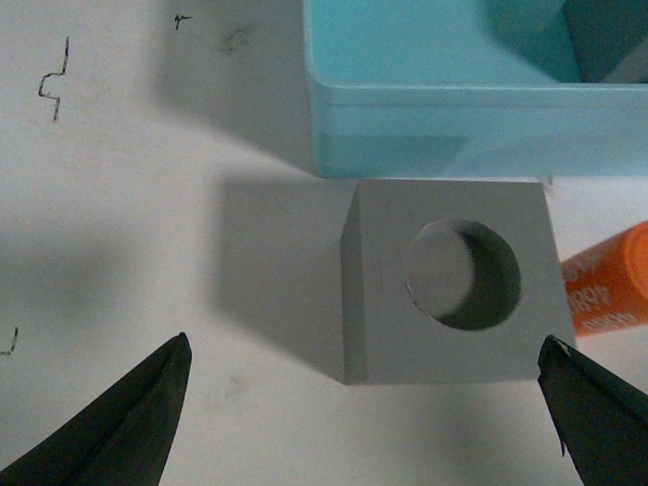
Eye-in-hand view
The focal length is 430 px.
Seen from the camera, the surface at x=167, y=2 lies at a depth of 0.330 meters.
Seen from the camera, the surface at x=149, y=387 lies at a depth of 0.079 meters.
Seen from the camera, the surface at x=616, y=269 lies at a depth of 0.198 meters.
